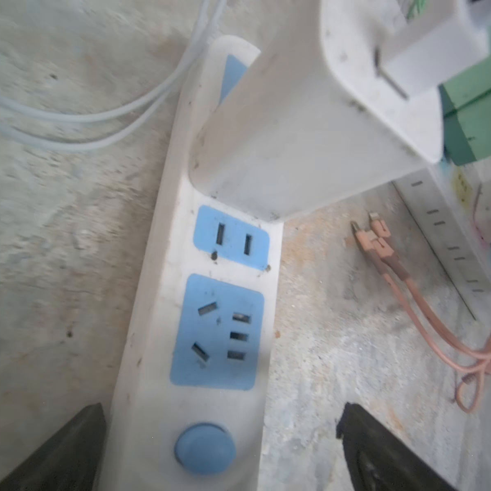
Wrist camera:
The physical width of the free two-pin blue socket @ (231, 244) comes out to 15 mm.
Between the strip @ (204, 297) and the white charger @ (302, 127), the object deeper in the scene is the strip.
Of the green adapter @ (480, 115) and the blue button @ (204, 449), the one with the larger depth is the green adapter.
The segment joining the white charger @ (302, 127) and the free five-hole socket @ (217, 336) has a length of 65 mm.
